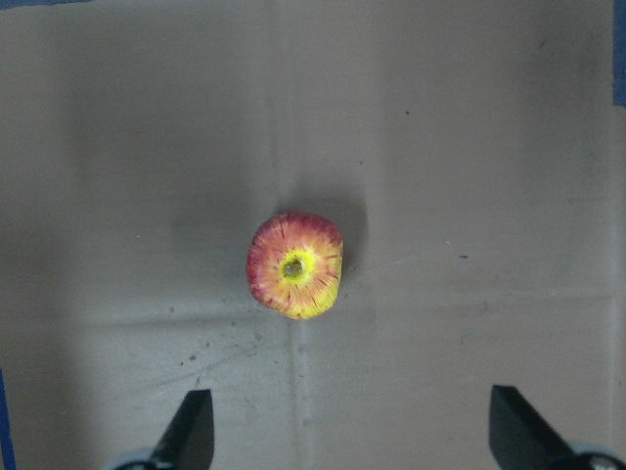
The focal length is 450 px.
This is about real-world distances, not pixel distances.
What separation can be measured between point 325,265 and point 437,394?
15.5 centimetres

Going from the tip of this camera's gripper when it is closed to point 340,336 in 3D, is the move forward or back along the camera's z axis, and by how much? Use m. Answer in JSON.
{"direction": "forward", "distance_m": 0.187}

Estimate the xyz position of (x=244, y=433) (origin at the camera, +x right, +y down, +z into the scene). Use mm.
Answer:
(-55, 154, 357)

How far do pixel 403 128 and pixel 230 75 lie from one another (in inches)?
5.14

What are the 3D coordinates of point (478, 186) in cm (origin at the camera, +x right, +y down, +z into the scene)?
(12.1, -3.7, 33.3)

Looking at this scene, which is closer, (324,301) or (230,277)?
(324,301)

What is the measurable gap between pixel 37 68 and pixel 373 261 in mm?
283

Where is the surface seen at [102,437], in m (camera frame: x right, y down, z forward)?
(-0.168, 0.159, 0.358)

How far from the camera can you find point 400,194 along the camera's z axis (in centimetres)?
33.5

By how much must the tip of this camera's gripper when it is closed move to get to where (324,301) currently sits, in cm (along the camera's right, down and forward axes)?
(-0.6, -1.8, 12.0)

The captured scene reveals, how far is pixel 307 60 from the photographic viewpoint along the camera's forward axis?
32.4cm

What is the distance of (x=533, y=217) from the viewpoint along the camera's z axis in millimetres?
335

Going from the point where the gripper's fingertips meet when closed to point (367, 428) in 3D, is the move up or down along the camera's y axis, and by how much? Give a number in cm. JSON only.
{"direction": "down", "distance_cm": 9.2}

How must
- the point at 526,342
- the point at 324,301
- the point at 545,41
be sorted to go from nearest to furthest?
1. the point at 324,301
2. the point at 545,41
3. the point at 526,342

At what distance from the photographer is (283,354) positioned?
0.350 metres

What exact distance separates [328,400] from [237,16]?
0.962 feet

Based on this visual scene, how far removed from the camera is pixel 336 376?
1.151ft

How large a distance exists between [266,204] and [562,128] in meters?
0.222

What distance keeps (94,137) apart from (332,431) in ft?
0.940

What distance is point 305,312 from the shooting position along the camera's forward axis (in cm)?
28.1

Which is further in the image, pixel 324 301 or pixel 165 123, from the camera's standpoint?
pixel 165 123

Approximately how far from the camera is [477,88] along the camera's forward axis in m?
0.325

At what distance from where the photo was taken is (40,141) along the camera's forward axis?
33.4 cm

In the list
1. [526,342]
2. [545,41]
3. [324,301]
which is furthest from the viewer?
[526,342]

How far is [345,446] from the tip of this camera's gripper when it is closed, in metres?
0.224

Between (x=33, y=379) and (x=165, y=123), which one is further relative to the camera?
(x=33, y=379)

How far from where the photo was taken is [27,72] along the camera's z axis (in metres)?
0.328
